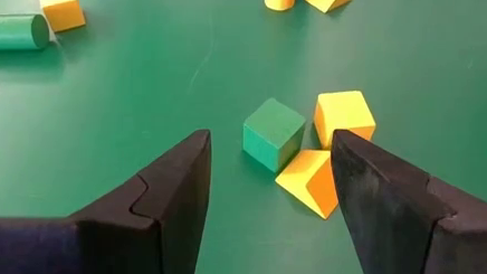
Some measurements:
(1) To shift the view from the yellow wedge toward the green cylinder at (6, 31), should the camera pan right or left?
Solution: left
(2) Trimming the image upward from its lower edge, which of the yellow wedge or the yellow cube at (63, 7) is the last to be trimmed off?
Solution: the yellow cube
(3) Which side of the green cylinder at (6, 31), left or right in the camera view, faces away from the green cube at (273, 132)?
Solution: left
(4) Sliding the yellow cube at (63, 7) toward the green cube at (273, 132)? Push it left or right, as the camera sees it?
Solution: right
(5) In a mirror-image copy of this photo, is the yellow cube at (63, 7) to the right or left of the yellow wedge?
Solution: right
